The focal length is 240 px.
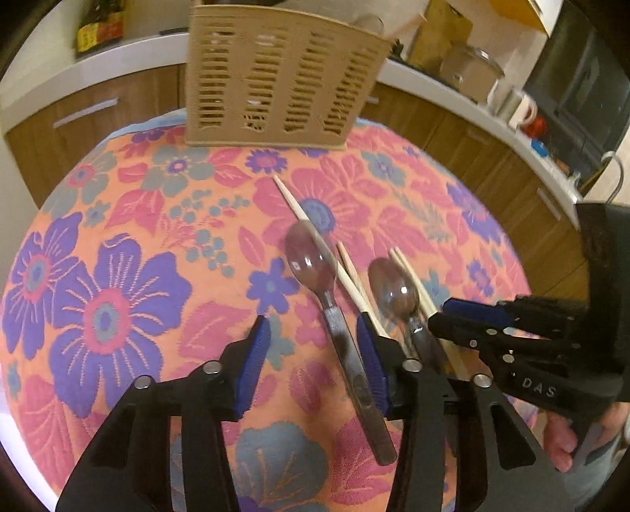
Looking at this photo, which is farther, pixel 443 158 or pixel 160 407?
pixel 443 158

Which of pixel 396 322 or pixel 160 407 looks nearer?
pixel 160 407

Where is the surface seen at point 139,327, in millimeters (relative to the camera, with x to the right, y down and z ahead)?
(-100, 38, 109)

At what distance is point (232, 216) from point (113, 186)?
0.121 metres

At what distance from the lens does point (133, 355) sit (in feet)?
0.326

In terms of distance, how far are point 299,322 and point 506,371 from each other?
12.0cm

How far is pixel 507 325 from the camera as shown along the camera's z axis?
12.7 centimetres

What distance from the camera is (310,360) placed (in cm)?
12.9

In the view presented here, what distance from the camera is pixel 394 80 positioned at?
355 mm

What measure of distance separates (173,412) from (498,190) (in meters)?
1.092

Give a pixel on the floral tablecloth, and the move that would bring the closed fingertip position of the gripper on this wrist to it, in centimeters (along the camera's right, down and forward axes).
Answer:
(118, 276), offset (-12.6, -2.5, -1.3)

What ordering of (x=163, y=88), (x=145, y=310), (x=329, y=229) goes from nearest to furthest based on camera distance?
(x=145, y=310) < (x=329, y=229) < (x=163, y=88)

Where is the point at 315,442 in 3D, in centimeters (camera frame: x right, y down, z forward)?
(0.1, 9.7, 10.3)

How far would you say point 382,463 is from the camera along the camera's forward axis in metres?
0.100

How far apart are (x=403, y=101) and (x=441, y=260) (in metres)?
0.413

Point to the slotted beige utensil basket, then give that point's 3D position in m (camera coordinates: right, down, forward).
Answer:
[276, 75], at (-0.033, -0.161, 0.162)

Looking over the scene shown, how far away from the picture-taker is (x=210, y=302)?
130 mm

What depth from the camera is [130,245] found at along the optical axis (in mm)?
131

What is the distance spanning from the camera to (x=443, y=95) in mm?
399
